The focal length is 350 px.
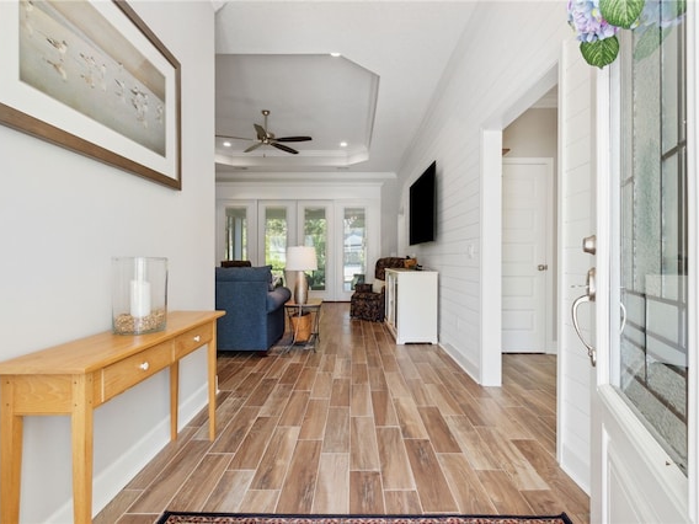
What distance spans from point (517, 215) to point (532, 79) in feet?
6.35

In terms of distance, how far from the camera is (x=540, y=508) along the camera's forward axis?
1.42m

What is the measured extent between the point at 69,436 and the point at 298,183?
24.6ft

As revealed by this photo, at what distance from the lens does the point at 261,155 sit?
718 cm

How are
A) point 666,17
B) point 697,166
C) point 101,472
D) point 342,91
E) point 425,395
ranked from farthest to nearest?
point 342,91 > point 425,395 > point 101,472 > point 666,17 > point 697,166

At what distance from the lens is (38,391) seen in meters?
1.07

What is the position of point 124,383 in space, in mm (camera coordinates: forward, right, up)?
(1243, -788, -427)

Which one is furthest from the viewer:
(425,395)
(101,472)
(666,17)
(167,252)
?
(425,395)

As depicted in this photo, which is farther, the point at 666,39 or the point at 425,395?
the point at 425,395

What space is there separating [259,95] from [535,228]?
3913 mm

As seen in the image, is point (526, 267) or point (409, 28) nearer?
point (409, 28)

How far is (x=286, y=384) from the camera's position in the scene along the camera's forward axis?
289 centimetres

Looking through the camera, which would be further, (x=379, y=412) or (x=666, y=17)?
(x=379, y=412)

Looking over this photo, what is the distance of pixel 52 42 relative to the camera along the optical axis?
1295mm

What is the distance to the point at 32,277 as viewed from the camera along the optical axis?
3.97 feet

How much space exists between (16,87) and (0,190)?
34 centimetres

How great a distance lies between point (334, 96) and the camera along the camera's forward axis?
187 inches

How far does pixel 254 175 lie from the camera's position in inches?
318

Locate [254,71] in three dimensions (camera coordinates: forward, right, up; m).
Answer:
(4.12, -1.12, 2.25)

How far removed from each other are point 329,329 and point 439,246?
210 centimetres

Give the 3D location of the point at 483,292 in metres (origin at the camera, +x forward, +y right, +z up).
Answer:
(2.74, 1.08, -0.24)

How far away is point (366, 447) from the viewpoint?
74.7 inches

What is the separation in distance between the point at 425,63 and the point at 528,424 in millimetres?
3317
